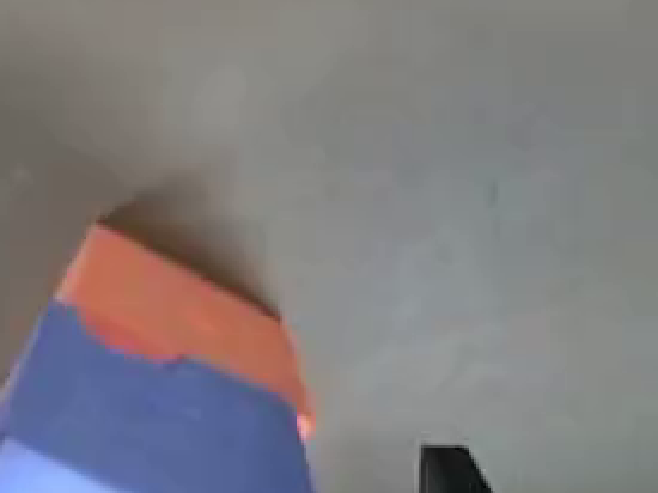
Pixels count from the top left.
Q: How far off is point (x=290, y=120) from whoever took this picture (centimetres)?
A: 25.2 cm.
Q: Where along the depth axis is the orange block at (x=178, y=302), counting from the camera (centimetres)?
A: 23.1 cm.
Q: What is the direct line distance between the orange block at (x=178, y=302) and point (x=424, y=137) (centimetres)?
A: 8.3 cm.
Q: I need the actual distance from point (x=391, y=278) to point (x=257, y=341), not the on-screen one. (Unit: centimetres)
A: 5.0 cm.
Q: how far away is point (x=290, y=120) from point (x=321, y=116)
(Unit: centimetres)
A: 0.9 cm.
